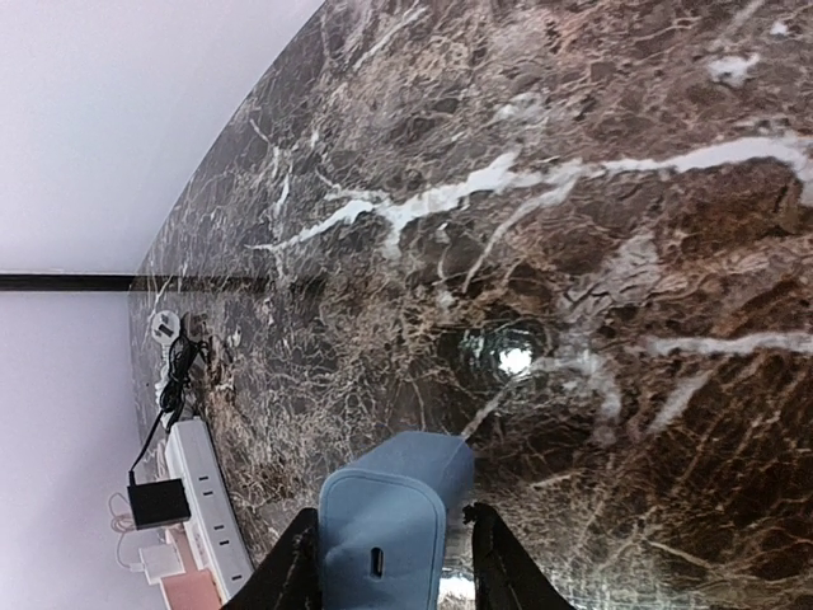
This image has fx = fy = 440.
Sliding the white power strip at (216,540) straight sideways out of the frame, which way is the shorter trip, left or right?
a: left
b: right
a

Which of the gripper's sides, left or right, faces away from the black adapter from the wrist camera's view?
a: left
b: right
b

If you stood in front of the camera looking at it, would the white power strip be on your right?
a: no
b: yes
b

